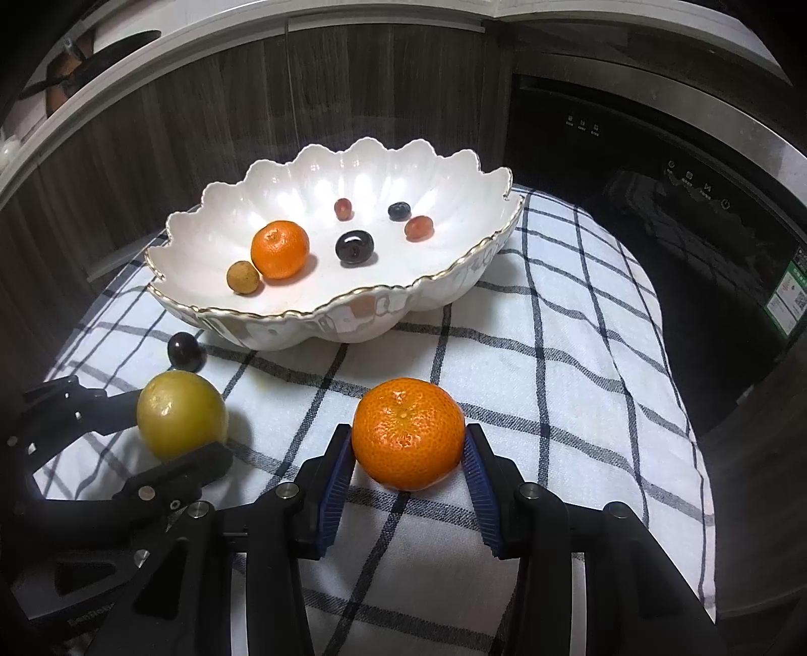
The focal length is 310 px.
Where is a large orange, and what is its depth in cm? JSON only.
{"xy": [407, 438], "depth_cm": 10.1}
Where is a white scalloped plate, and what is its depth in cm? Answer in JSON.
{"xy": [334, 302], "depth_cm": 11.2}
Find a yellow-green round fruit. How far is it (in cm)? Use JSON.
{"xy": [180, 411], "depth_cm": 10.2}
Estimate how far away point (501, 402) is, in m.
0.156
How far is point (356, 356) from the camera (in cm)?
18.2
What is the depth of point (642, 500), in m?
0.107
